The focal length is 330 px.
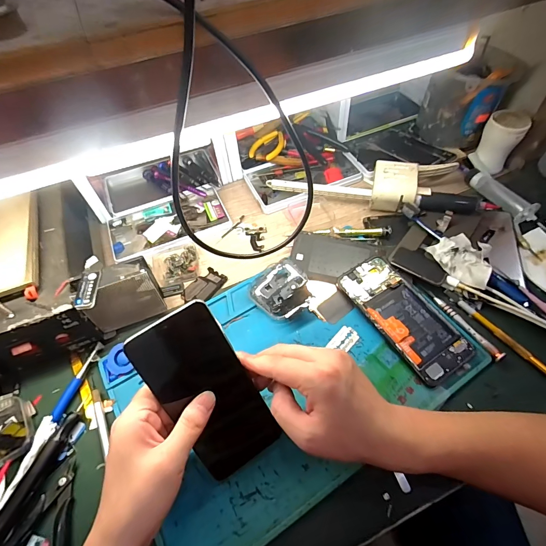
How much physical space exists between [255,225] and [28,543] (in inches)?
16.89

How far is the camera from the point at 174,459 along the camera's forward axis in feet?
0.81

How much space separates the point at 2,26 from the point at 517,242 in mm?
560

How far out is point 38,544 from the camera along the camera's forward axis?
0.971ft

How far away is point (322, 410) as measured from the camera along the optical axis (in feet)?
0.81

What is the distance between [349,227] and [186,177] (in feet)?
0.93

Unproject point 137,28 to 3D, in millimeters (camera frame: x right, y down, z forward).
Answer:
(-81, -147, 198)

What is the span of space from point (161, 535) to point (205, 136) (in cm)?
47.9

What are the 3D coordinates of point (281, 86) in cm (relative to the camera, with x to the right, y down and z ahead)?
(0.6, -14.2, 25.1)

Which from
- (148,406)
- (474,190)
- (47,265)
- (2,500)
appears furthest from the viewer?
(474,190)

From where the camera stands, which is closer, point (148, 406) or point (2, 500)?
point (148, 406)

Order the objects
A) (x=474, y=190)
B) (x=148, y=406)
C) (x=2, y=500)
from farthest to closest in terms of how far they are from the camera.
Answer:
1. (x=474, y=190)
2. (x=2, y=500)
3. (x=148, y=406)

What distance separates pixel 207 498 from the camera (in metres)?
0.30

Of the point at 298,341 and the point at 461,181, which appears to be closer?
the point at 298,341

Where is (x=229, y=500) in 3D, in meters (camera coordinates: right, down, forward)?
(-0.040, 0.210, 0.303)

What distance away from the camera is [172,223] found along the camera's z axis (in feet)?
1.70

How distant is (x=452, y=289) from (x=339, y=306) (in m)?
0.14

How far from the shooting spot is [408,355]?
14.25 inches

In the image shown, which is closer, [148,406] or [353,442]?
[353,442]

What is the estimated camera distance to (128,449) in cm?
24.4

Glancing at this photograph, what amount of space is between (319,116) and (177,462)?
1.891ft

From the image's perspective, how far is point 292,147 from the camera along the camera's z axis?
0.57m

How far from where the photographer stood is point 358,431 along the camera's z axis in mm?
246
